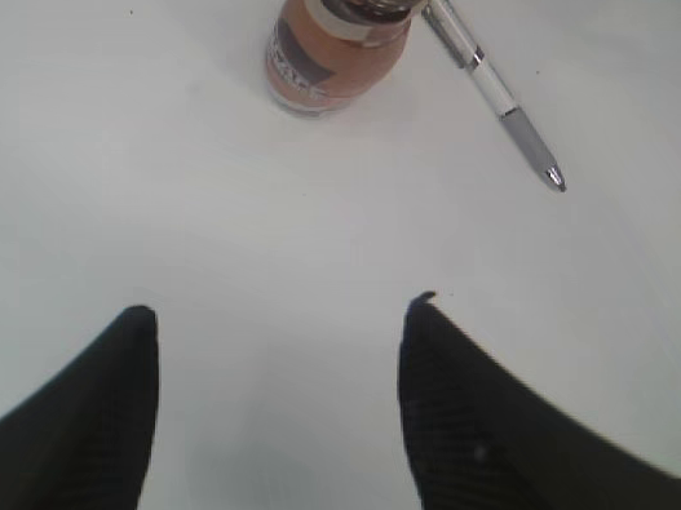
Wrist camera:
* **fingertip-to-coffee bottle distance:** 5.8 inches
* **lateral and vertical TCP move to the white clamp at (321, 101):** not in the image
